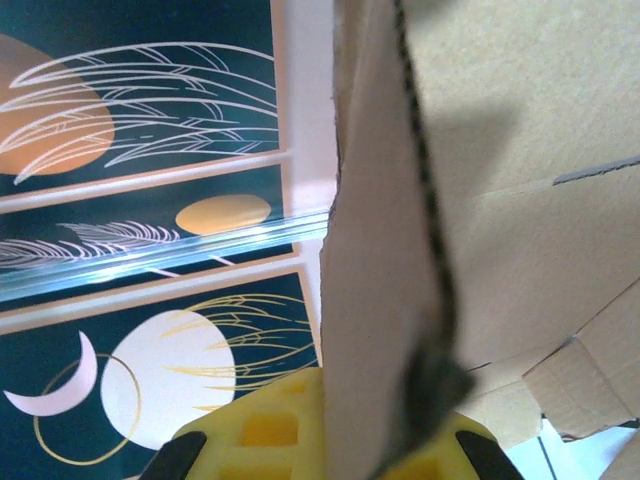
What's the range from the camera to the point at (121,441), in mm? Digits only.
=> 716
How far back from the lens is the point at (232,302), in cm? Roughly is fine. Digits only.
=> 82
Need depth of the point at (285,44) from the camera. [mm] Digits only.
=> 424
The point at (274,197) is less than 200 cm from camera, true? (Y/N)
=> Y.
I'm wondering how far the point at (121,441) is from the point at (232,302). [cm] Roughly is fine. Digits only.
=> 32
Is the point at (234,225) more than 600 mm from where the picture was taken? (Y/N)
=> Y.
